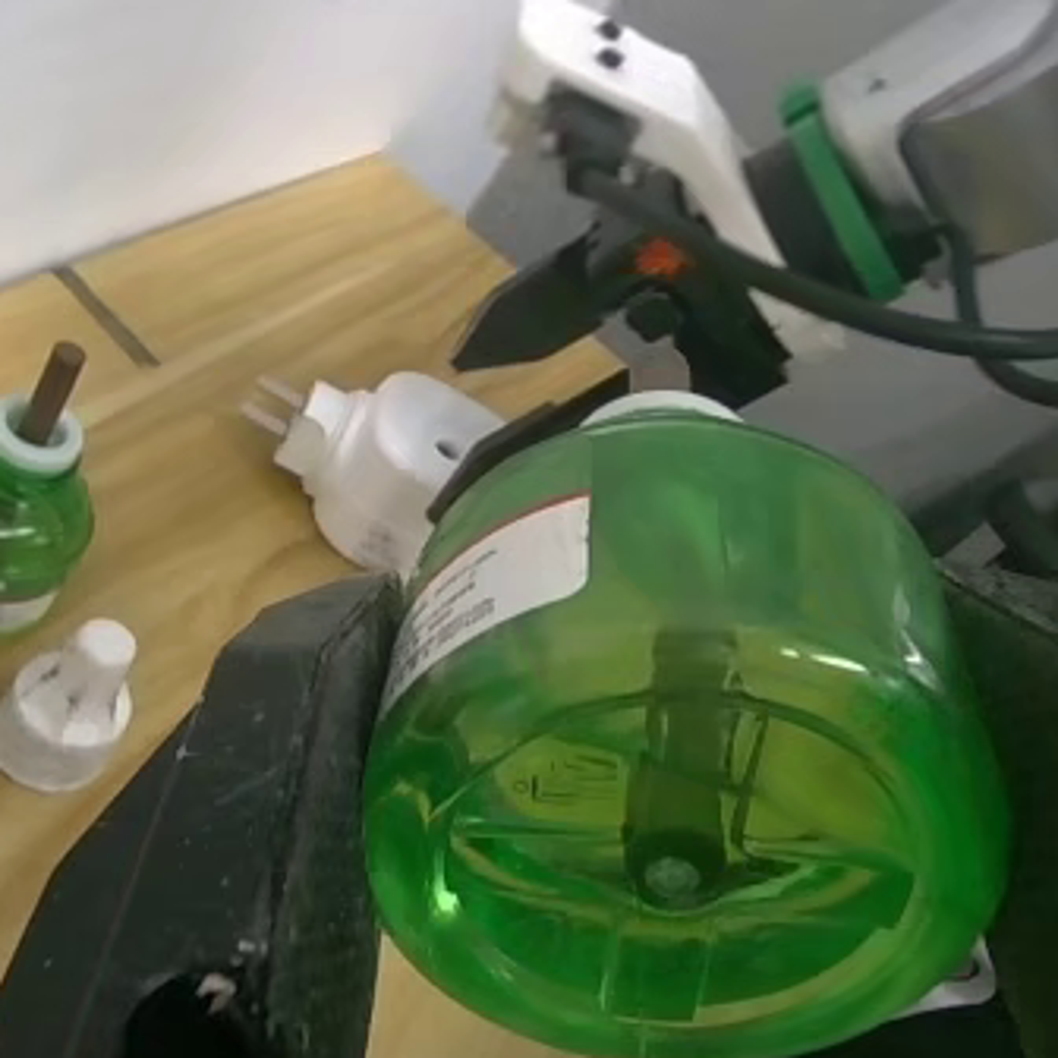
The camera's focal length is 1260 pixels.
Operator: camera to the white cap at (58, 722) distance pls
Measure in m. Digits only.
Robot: 0.268
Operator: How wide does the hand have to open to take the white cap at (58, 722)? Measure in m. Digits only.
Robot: 0.026
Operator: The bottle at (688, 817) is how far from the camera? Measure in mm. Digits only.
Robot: 80
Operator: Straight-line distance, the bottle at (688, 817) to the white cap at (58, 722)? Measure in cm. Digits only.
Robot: 22.4
